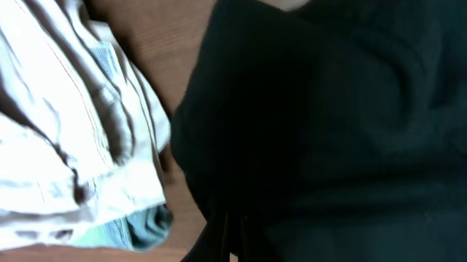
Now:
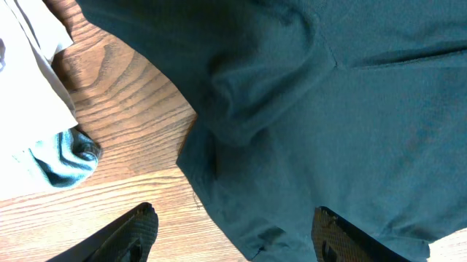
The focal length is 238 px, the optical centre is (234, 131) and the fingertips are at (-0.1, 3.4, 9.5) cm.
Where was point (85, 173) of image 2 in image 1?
[157, 240]
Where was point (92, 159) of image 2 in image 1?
[166, 227]
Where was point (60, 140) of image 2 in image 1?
[147, 211]
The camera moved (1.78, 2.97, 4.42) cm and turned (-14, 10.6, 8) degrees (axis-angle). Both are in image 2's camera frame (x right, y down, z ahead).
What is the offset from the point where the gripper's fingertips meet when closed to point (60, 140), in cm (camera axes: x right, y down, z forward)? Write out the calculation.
Same point in image 1: (147, 211)
Lens distortion: small
With the camera's turn undone = (147, 211) rotated by (14, -10.6, -8) degrees = (109, 169)
Shift in x = 109 - 60 = 49 px
Pixels from centre = 109 - 234 = -125 px
Depth = (focal length * move right - pixels from centre * move ahead) / shift = (238 * 1.78 - (-125) * 4.42) / 49 = (423.64 - (-552.5)) / 49 = 976.14 / 49 = 19.9 cm
Right of the camera ~ -14.8 cm
Down from the camera ~ 0.8 cm
Offset = (right, down, depth) - fingertips = (-14.8, 0.8, 19.9) - (-0.1, 3.4, 9.5) = (-14.7, -2.6, 10.4) cm
Between the fingers? no
